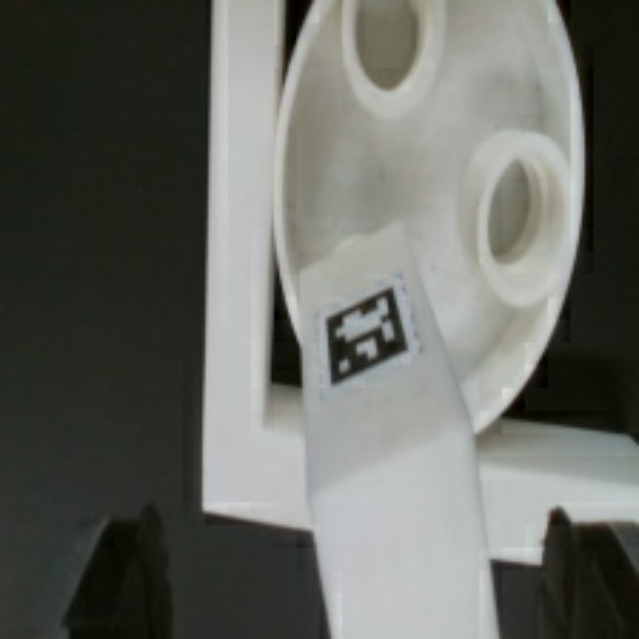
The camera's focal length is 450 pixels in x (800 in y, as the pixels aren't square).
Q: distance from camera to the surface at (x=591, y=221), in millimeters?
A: about 181 mm
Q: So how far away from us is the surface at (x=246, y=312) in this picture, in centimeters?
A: about 15.5 cm
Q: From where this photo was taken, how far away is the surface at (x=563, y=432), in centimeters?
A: about 18.8 cm
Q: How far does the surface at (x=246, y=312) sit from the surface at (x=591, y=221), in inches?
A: about 5.4 in
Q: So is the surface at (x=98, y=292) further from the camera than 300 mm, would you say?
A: no
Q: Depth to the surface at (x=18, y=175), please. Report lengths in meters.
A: about 0.177 m
